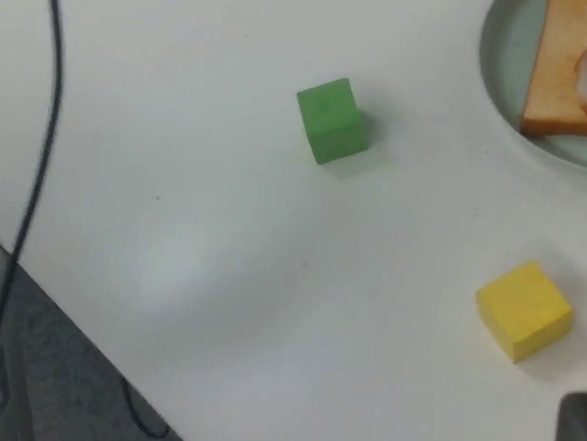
[request] Panning a tight window horizontally from the green cube at <332, 121> toward the yellow cube at <524, 311>: is that a pan to the right or left? Return JSON.
[reply] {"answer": "right"}
[request] If a printed copy of the photo were rotated by 180 degrees once, where would the yellow cube at <524, 311> be, left or right? Return JSON.
[reply] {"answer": "left"}
